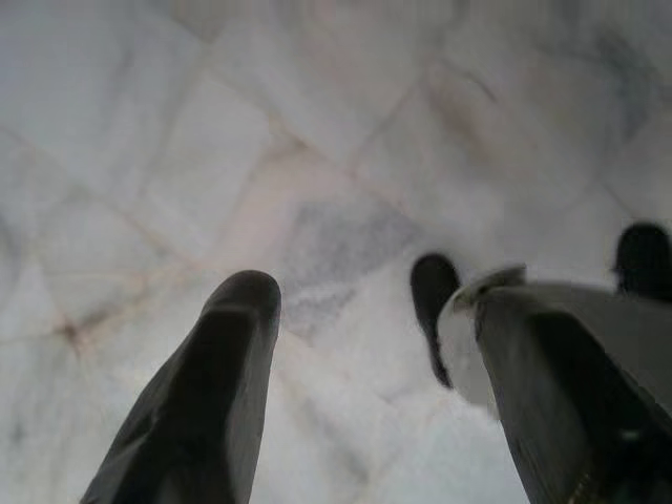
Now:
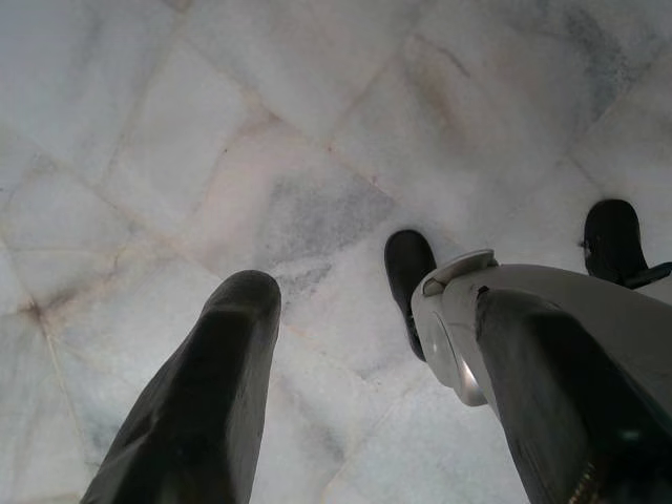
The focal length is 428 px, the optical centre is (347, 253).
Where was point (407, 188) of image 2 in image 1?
[432, 213]
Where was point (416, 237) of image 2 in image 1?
[441, 261]
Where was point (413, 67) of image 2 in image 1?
[437, 92]
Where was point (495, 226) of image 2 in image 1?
[522, 251]
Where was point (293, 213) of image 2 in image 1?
[318, 238]
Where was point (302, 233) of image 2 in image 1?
[327, 258]
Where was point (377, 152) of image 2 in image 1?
[402, 177]
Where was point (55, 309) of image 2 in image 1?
[88, 330]
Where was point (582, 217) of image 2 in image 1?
[613, 243]
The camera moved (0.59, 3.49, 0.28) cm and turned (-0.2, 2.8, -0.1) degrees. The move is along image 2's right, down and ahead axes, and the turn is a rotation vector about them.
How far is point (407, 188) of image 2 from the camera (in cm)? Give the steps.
Match in image 1: (432, 213)
Lens distortion: small
Corrected for the turn = (432, 213) rotated by (0.2, -2.8, 0.1) degrees = (411, 212)
Shift in y = 212 − 188 = 24 px
Pixels from centre = 212 − 253 = -41 px
Depth = (focal length × move down − pixels from centre × move ahead) / shift = (428 × 3.49 − (-41) × 0.28) / 24 = (1493.72 − (-11.48)) / 24 = 1505.2 / 24 = 62.7 cm
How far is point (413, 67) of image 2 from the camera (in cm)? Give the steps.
Match in image 1: (437, 92)
Lens distortion: small
Corrected for the turn = (437, 92) rotated by (0.2, -2.8, 0.1) degrees = (416, 92)
Shift in y = 92 − 67 = 25 px
Pixels from centre = 92 − 253 = -161 px
Depth = (focal length × move down − pixels from centre × move ahead) / shift = (428 × 3.49 − (-161) × 0.28) / 25 = (1493.72 − (-45.08)) / 25 = 1538.8 / 25 = 61.6 cm
